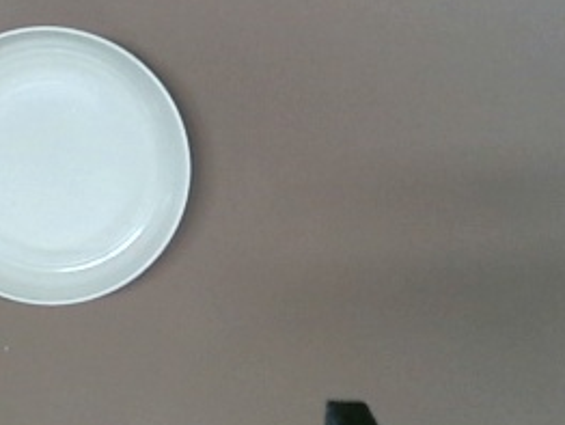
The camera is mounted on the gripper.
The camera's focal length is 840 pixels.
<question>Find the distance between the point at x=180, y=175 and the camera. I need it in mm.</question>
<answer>586</answer>
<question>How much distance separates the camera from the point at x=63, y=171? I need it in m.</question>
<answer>0.585</answer>
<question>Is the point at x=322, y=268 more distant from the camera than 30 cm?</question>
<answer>yes</answer>
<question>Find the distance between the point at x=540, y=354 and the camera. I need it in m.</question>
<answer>0.681</answer>
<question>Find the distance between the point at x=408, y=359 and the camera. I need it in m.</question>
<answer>0.667</answer>
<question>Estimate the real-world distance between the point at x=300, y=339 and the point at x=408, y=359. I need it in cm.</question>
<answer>8.3</answer>
